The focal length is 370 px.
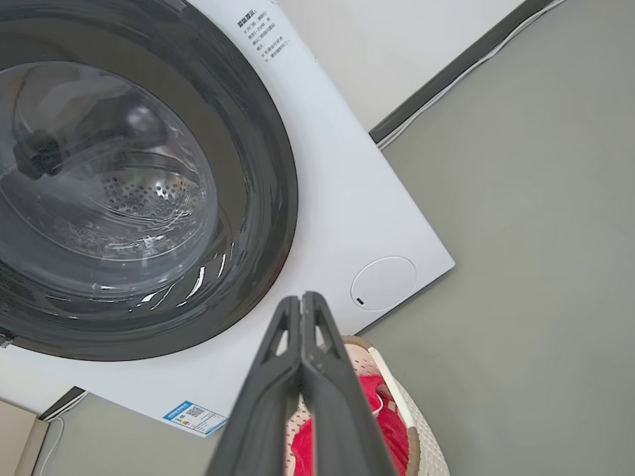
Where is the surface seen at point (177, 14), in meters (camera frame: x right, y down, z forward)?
(-0.134, -0.213, 0.364)

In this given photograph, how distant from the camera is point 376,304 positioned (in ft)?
2.137

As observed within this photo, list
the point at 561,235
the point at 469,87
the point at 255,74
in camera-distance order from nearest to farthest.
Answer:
1. the point at 255,74
2. the point at 561,235
3. the point at 469,87

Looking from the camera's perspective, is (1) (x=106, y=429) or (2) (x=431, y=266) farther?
(1) (x=106, y=429)

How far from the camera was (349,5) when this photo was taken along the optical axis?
0.958 m

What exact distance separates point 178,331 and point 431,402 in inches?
15.27

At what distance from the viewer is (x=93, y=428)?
1139mm

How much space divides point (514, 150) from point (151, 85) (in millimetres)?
665

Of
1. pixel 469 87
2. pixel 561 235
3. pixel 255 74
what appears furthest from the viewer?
pixel 469 87

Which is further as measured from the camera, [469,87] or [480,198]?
[469,87]

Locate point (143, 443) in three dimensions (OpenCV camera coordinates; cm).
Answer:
(-46.0, 54.2, 91.0)

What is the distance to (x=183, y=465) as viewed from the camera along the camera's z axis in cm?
76.9

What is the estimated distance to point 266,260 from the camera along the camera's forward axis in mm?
522

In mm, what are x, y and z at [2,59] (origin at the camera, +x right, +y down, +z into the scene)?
(-315, -180, 362)

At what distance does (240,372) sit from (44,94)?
505 millimetres

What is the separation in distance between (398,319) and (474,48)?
0.839 metres

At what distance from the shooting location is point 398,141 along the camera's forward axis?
108.0cm

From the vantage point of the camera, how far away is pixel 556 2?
1023mm

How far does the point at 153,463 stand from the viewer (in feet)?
2.733

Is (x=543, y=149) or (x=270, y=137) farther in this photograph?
(x=543, y=149)

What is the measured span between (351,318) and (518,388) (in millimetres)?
275

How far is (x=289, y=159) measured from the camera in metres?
0.466

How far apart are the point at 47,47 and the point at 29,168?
16.3cm
